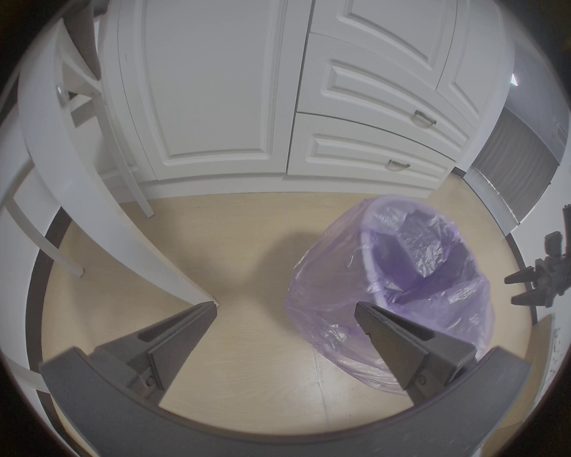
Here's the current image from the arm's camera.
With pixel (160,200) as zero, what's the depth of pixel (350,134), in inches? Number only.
-3.2
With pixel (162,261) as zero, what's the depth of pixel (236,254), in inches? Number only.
9.7
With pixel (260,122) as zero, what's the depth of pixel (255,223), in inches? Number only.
4.5
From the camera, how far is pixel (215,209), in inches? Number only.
17.5
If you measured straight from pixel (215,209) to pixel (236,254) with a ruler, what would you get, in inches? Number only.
6.8
